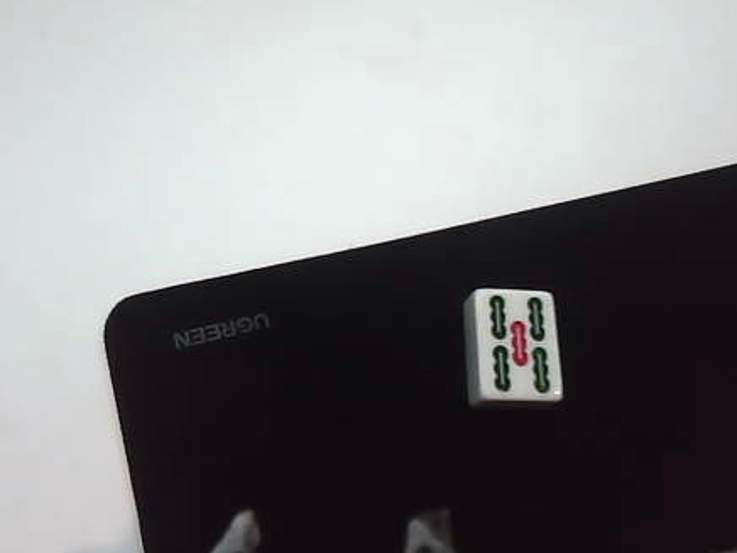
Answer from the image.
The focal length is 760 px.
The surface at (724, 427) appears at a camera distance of 31.9 cm.
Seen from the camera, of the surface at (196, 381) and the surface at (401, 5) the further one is the surface at (401, 5).
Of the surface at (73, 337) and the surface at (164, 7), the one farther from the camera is the surface at (164, 7).
